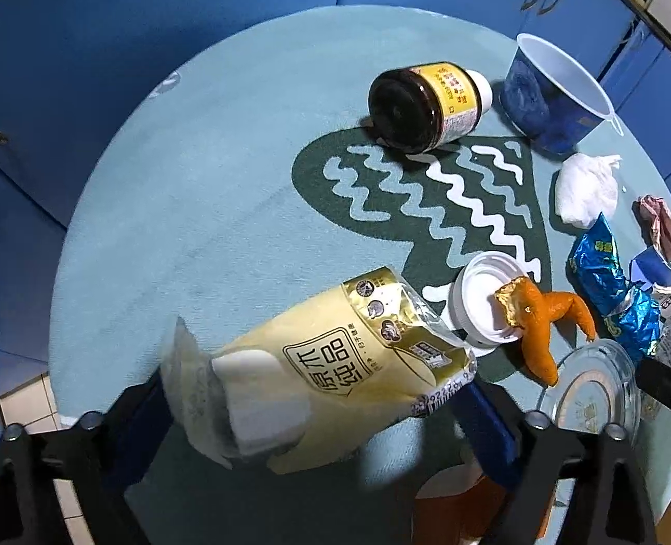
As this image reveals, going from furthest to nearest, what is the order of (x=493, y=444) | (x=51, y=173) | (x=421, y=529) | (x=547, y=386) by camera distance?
(x=51, y=173) → (x=547, y=386) → (x=421, y=529) → (x=493, y=444)

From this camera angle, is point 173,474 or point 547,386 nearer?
point 173,474

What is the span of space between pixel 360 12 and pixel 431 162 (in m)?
0.195

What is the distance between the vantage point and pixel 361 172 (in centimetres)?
15.2

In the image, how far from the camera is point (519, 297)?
118 millimetres

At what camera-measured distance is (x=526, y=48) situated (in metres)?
0.158

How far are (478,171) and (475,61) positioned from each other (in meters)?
0.137

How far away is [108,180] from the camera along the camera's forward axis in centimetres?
14.0

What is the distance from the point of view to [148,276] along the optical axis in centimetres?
12.4

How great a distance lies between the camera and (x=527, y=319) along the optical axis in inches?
4.41

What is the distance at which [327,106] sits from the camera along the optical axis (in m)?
0.168

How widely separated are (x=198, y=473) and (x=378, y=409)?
0.261 ft

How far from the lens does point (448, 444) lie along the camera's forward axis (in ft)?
0.368

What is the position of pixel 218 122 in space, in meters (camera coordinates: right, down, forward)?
(-0.065, -0.084, 0.157)

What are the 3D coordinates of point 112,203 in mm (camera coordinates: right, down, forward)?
(-115, -36, 135)

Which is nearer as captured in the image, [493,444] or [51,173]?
[493,444]

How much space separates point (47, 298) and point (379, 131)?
0.532m

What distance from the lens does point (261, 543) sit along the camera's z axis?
9.1 centimetres

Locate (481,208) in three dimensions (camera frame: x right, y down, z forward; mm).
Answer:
(76, -33, 152)

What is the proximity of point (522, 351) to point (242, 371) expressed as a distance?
0.121 m

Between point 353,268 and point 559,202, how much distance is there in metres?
0.130

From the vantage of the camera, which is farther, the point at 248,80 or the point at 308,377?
the point at 248,80

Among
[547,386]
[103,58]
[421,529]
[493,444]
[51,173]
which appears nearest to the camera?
[493,444]
